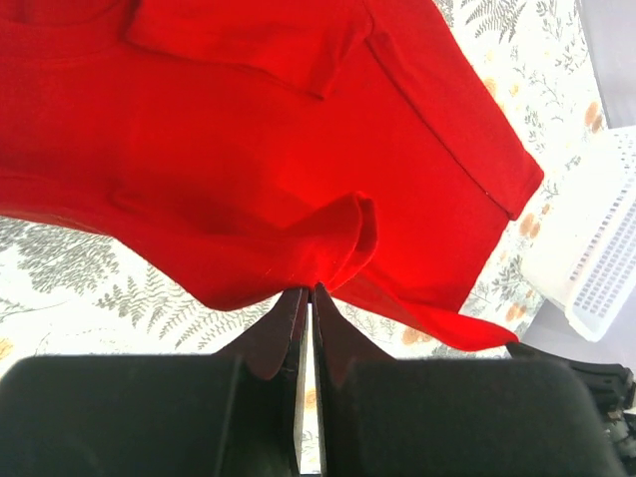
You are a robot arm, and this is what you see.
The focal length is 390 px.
Looking through the camera, the surface at [193, 62] is about 9.9 inches away.
Looking through the camera, the surface at [600, 53] is about 22.7 inches away.
Looking through the camera, the surface at [38, 280] is about 10.0 inches away.
